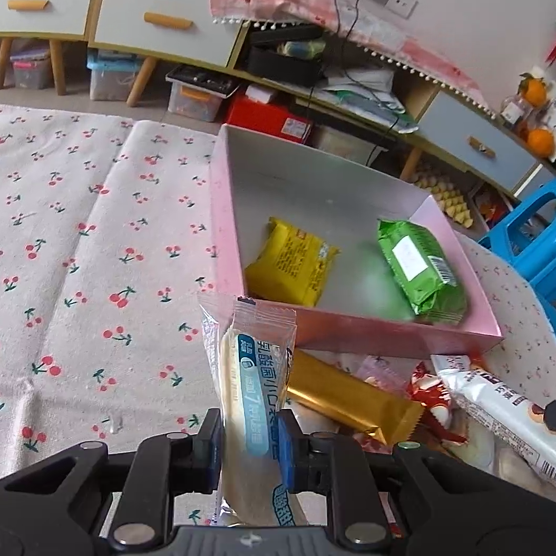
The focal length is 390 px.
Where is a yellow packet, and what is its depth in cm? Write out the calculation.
Position in the image: (292, 262)
Endpoints: (258, 254), (324, 284)
Size in the image = √((324 - 258)² + (284 - 254)²) = 72 px
Real size ≈ 5.1 cm
Distance from the camera = focal length · real size / size in the image = 390 · 5.1 / 72 = 27.6 cm
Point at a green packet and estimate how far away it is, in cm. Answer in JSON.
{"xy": [424, 265], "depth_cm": 31.2}
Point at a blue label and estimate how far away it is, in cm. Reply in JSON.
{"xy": [253, 391], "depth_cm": 14.5}
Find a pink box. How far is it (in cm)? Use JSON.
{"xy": [358, 333], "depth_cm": 25.4}
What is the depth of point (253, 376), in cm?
14.8
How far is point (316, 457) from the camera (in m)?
0.101
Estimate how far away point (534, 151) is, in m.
0.928
